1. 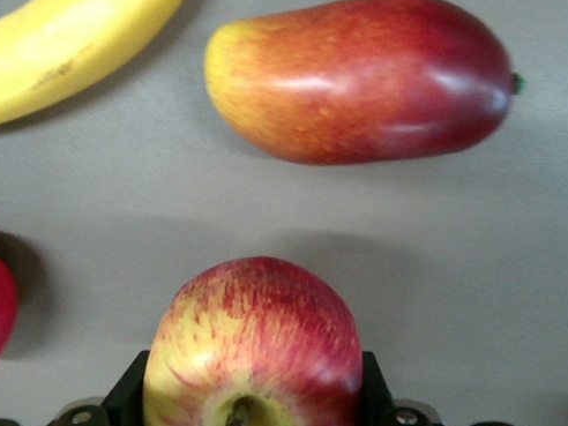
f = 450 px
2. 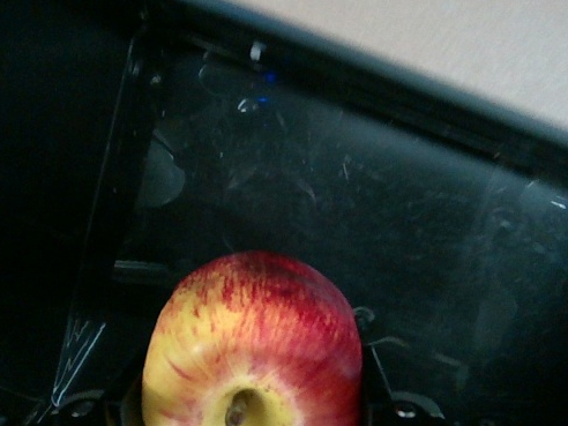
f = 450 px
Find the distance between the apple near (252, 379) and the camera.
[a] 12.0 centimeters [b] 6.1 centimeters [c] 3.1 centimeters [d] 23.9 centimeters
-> a
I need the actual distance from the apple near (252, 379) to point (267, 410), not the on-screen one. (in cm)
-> 1.1 centimeters
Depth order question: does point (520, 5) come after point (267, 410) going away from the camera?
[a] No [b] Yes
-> b
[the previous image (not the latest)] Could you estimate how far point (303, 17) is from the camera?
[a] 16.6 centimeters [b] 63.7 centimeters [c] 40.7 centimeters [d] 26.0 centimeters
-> a
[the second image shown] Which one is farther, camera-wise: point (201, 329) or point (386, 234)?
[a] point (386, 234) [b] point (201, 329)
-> a
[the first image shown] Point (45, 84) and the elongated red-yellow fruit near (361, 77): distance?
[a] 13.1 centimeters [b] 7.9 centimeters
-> a
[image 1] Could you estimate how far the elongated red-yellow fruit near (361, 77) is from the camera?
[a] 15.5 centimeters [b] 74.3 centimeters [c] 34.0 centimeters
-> a
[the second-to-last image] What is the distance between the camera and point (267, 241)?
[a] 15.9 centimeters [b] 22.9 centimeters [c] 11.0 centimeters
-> b
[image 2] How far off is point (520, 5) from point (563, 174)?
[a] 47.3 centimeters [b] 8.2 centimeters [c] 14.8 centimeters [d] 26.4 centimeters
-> b
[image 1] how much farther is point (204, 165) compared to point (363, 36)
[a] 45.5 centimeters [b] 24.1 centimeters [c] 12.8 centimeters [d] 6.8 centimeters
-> d
